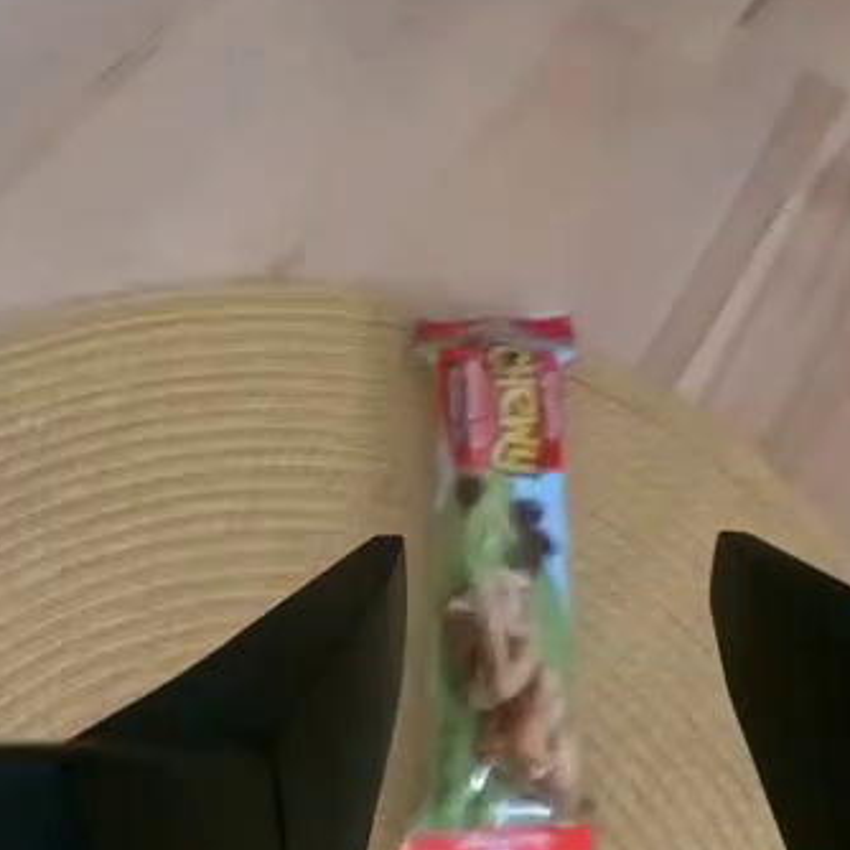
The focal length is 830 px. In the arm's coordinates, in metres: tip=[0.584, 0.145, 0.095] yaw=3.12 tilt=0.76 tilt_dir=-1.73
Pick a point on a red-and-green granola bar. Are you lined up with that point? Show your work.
Red-and-green granola bar: pixel (500, 632)
Spot straight below the gripper: (478, 645)
Error right in the image ≈ 0.005 m
Error up in the image ≈ 0.003 m
Image right, in the arm's axes = (cos(yaw), sin(yaw)) = (cos(3.12), sin(3.12)) = (-1.000, 0.022)
Image up, in the arm's axes = (-sin(yaw), cos(yaw)) = (-0.022, -1.000)
Move = error right × image right + error up × image up = 0.005 × (-1.000, 0.022) + 0.003 × (-0.022, -1.000) = (-0.005, -0.003) m
Target = tip + move = (0.584, 0.145) + (-0.005, -0.003) = (0.579, 0.142) m
Distance to move = √((-0.005)² + (-0.003)²) = 0.006 m
Lined up (within 0.02 m)? 0.006 < 0.02, so yes
